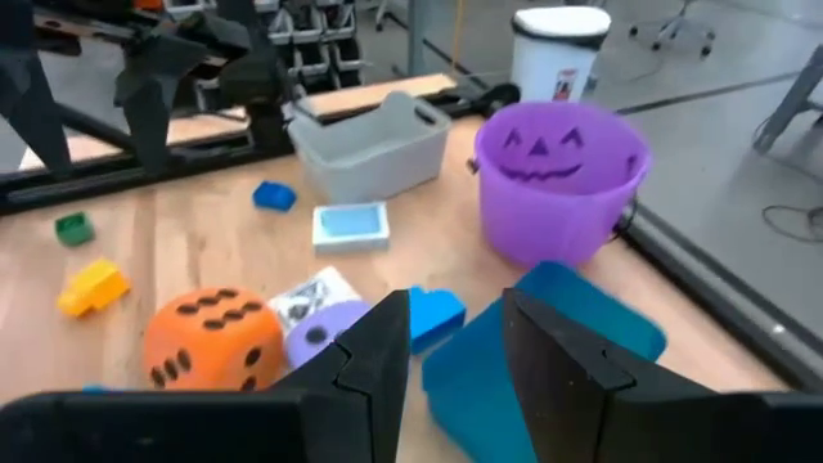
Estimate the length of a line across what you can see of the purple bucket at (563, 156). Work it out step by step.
Actual size ~ 15.1 cm
Edge pixels: (480, 186), (640, 181)
Apparent size = sqrt((640 - 480)**2 + (186 - 181)**2) = 160 px
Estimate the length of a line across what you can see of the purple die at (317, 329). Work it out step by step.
Actual size ~ 6.5 cm
Edge pixels: (288, 354), (352, 301)
Apparent size = sqrt((352 - 288)**2 + (354 - 301)**2) = 83 px
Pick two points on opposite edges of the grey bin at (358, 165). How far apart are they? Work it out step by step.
Actual size ~ 19.5 cm
Edge pixels: (304, 164), (447, 132)
Apparent size = sqrt((447 - 304)**2 + (164 - 132)**2) = 147 px
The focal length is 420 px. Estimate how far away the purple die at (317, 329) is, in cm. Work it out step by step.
Depth = focal length * actual size / apparent size = 420 * 6.5 / 83 = 32.9 cm
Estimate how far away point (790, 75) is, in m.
3.054
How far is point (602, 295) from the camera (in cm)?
38.7
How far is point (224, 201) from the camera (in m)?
0.568
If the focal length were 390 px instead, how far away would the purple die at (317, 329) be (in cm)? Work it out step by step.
Depth = focal length * actual size / apparent size = 390 * 6.5 / 83 = 30.5 cm
